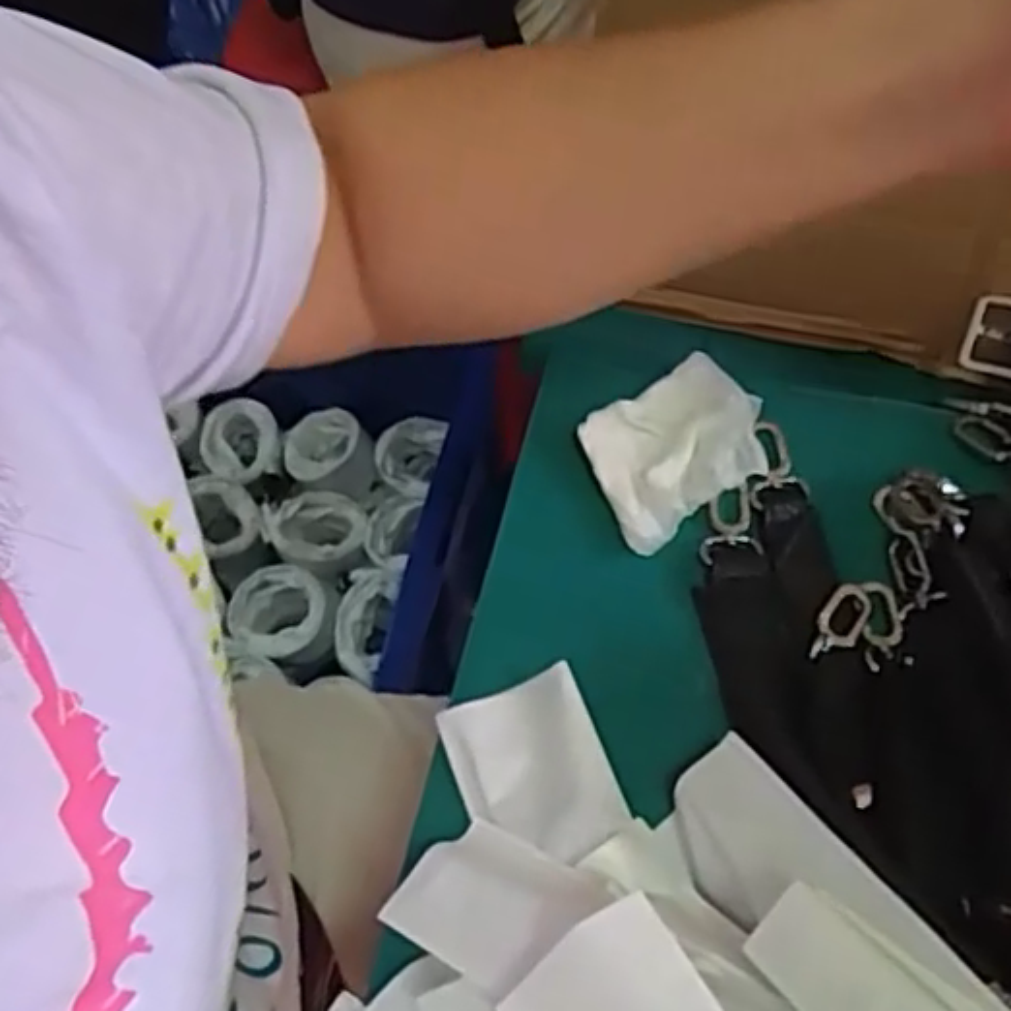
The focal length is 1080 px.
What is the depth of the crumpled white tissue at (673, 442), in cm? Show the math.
Opposite edges: (601, 492), (761, 399)
True span ≈ 8.1 cm
Apparent span = √((761 - 601)² + (492 - 399)²) = 185 px
Depth = focal length × true span / apparent span = 1080 × 8.1 / 185 = 47.3 cm
